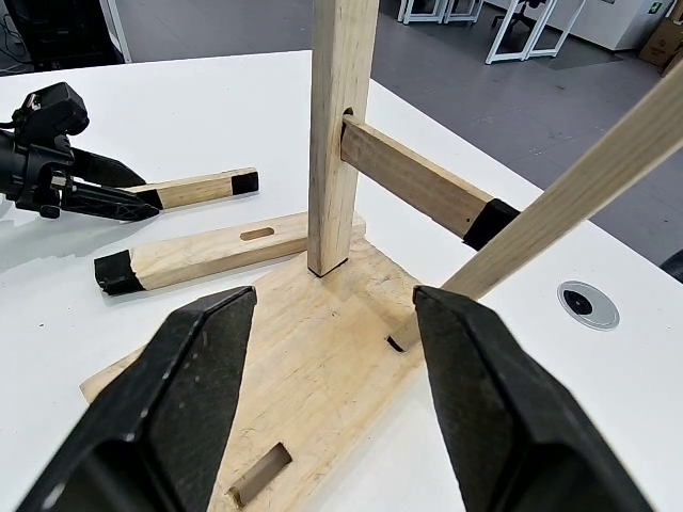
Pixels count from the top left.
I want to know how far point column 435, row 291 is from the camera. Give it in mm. Close to 86mm.
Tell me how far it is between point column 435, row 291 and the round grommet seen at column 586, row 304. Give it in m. ~0.324m
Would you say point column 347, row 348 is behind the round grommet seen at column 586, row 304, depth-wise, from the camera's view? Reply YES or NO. NO
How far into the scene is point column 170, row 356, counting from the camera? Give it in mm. Point column 170, row 356 sits about 59mm away.
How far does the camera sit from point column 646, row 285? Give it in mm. Point column 646, row 285 sits about 348mm away.
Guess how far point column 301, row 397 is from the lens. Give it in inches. Roughly 8.3in from the viewpoint.
